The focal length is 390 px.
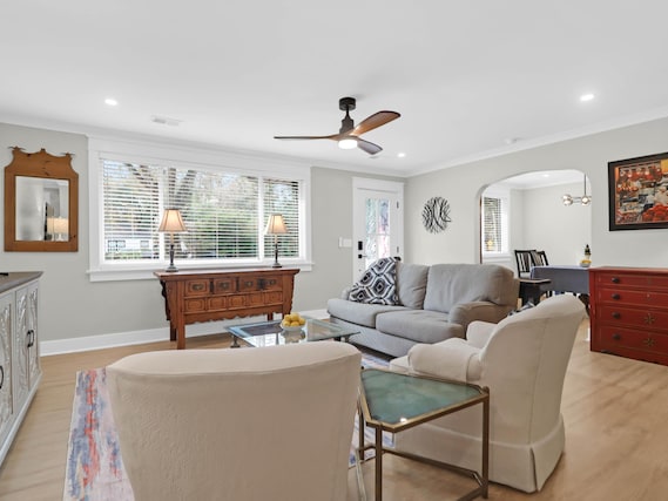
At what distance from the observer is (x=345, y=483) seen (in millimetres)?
1105

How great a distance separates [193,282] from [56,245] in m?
1.43

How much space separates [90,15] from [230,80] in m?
1.03

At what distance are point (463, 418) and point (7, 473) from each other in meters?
2.23

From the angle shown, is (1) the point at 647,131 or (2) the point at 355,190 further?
(2) the point at 355,190

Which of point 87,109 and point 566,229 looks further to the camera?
point 566,229

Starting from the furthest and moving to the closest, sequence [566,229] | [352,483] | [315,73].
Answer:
1. [566,229]
2. [315,73]
3. [352,483]

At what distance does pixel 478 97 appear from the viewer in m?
3.44

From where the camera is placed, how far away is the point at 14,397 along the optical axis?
215 cm

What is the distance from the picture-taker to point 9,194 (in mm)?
3695

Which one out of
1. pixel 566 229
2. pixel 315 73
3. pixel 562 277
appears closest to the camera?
pixel 315 73

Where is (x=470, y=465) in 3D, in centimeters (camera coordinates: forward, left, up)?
(182, -63, -100)

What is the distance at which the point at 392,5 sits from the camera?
6.94 ft

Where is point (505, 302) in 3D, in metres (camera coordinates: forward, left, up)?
(3.52, -1.54, -0.47)

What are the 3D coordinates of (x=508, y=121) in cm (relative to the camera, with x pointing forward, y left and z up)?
(411, -184, 136)

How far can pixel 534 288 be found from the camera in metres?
3.96

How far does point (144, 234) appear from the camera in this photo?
4450 millimetres

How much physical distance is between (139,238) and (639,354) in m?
5.24

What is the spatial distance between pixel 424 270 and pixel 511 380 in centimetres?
253

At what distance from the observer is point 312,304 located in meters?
5.68

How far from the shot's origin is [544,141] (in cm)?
472

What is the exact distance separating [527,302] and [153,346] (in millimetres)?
4112
